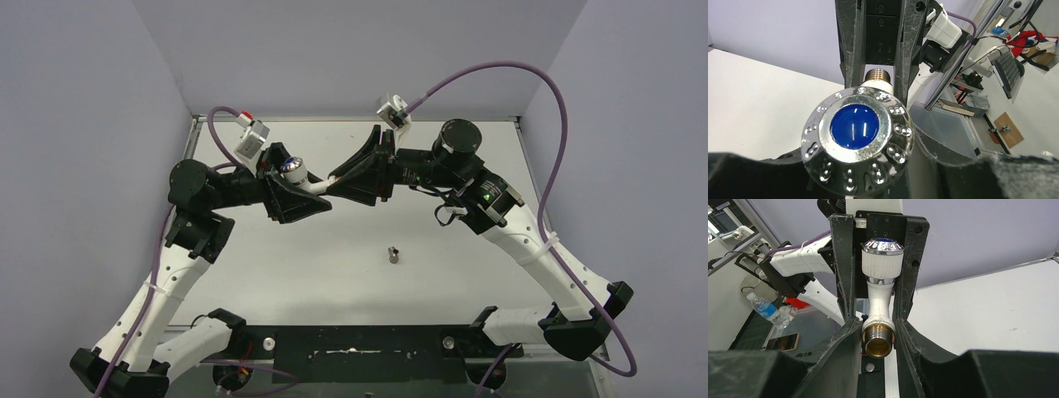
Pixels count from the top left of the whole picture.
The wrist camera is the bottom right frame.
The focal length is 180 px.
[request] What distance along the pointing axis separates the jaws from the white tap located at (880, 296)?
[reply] 0.02 m
